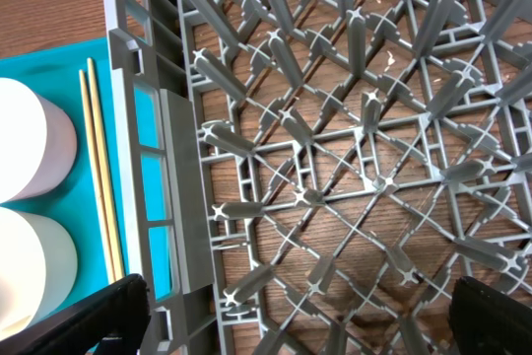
Question: Ignoring the half of the frame that the part of the teal tray at pixel (43, 69) is in, which half remains to look at, right or left?
Answer: right

Question: If the goal is to get the teal tray at pixel (43, 69) farther from the photo's vertical midline, should I tap its left or right side?
Answer: right

